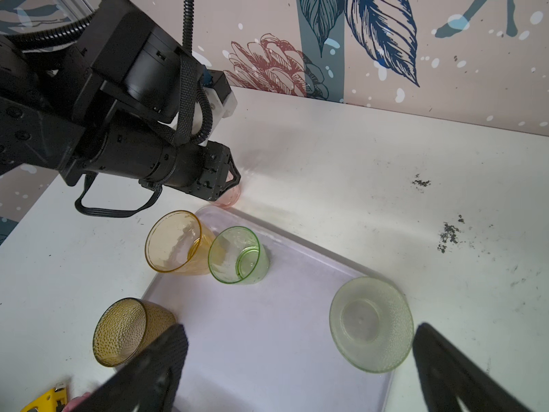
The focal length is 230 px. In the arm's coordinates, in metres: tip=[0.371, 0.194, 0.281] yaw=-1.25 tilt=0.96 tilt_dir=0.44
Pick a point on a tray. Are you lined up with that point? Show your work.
Tray: at (265, 361)
Spot straight below the gripper: (330, 332)
Offset right in the image: about -0.092 m
Offset up in the image: about -0.033 m
Image right, in the arm's axes = (cos(yaw), sin(yaw)) = (cos(-1.25), sin(-1.25)) = (0.315, -0.949)
Image up, in the arm's axes = (-sin(yaw), cos(yaw)) = (0.949, 0.315)
Move = offset right * image right + offset up * image up = -0.092 * (0.315, -0.949) + (-0.033) * (0.949, 0.315) = (-0.060, 0.077) m
Target = tip + move = (0.371, 0.194) + (-0.060, 0.077) = (0.311, 0.271) m
Length of the move = sqrt((-0.060)^2 + 0.077^2) = 0.098 m
Lined up (within 0.02 m)? 0.098 >= 0.02, so no
